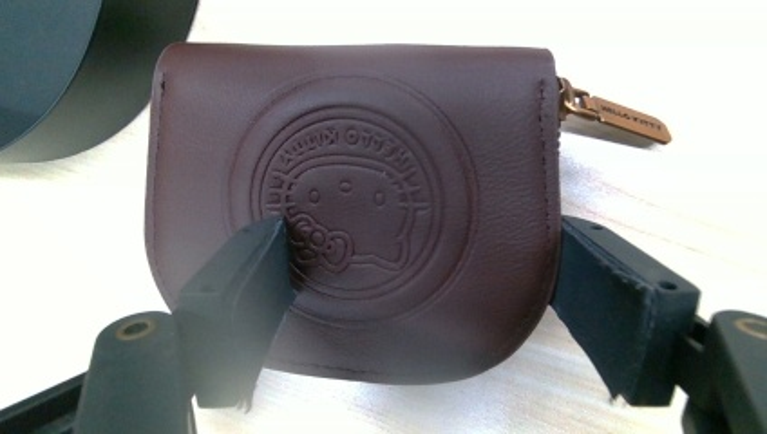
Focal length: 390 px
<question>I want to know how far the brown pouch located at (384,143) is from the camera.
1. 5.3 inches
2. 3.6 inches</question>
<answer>2</answer>
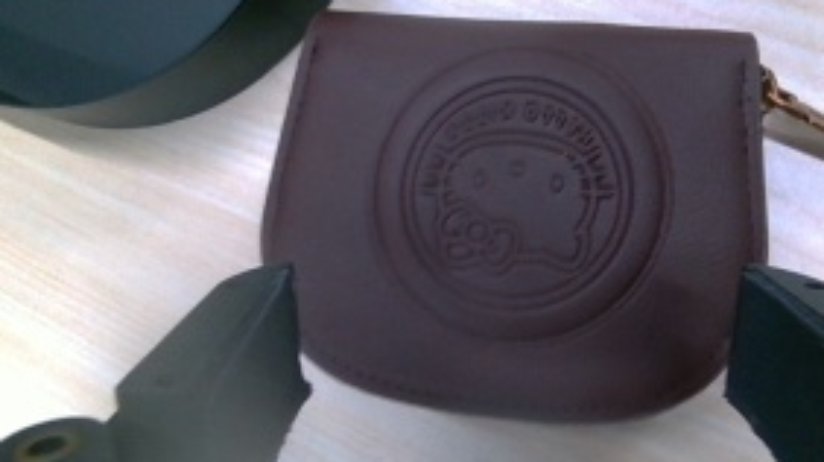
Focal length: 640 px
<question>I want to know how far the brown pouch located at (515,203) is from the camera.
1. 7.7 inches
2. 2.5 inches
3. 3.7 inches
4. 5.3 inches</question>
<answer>4</answer>
